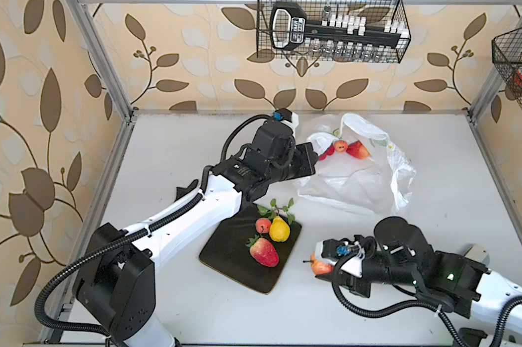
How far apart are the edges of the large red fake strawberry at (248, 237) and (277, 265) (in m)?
0.094
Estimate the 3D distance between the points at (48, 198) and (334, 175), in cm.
74.3
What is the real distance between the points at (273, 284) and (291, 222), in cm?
16.4
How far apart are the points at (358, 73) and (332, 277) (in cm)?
69.5
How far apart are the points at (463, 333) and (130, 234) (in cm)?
62.5
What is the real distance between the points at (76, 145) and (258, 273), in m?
0.600
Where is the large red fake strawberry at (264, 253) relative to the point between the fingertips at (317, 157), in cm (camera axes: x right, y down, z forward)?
-12.0, 22.7, 4.3
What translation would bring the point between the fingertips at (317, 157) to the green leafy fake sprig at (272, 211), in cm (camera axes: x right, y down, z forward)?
-10.3, 14.6, 13.9
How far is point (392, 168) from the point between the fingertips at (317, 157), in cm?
16.3
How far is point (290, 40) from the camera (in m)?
0.892
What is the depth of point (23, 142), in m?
0.789
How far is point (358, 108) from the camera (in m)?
1.247
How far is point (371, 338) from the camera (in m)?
0.798
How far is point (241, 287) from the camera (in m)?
0.853
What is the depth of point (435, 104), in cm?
124.1
